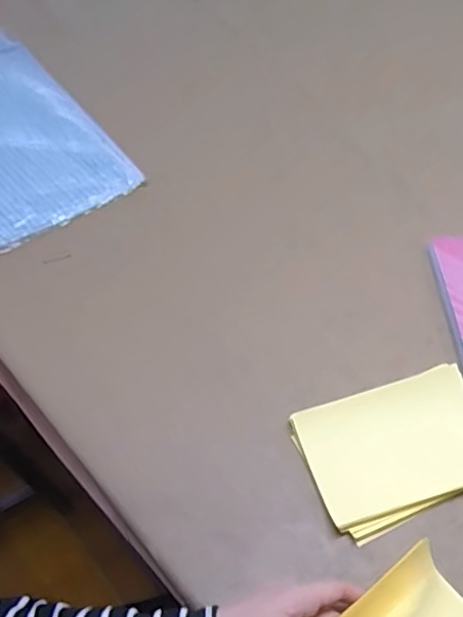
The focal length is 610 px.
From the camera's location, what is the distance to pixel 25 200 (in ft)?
2.189

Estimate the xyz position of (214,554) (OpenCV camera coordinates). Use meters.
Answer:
(-0.014, 0.193, 0.445)

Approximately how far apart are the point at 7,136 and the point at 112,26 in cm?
35.4

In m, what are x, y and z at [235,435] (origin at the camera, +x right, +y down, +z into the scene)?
(0.004, 0.113, 0.515)

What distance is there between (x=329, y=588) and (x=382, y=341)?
26.4cm

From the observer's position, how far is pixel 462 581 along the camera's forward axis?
428 millimetres

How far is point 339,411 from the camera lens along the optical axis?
1.676 ft

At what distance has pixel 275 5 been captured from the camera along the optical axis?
3.219ft

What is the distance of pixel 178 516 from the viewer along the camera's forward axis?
46.2 centimetres

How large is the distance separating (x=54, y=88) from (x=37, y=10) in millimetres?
172

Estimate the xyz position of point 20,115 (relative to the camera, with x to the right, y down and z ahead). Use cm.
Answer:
(-22.2, -19.0, 74.9)

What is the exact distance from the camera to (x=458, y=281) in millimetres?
595

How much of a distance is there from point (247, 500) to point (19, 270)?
32.1 cm

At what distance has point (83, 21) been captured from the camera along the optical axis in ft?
3.178

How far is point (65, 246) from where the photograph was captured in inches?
25.47

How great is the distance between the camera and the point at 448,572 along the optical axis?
1.420ft
